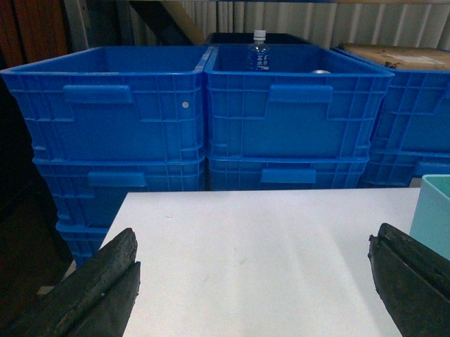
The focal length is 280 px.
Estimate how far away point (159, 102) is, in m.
0.453
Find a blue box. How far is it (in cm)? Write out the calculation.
Location: (105, 103)
Edge pixels: (18, 103), (202, 103)
Size in the image = 202 - 18 = 184 px
True size ≈ 30.1 cm
Depth = focal length × true size / size in the image = 280 × 30.1 / 184 = 45.8 cm
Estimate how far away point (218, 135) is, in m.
0.521
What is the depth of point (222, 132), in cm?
51.8
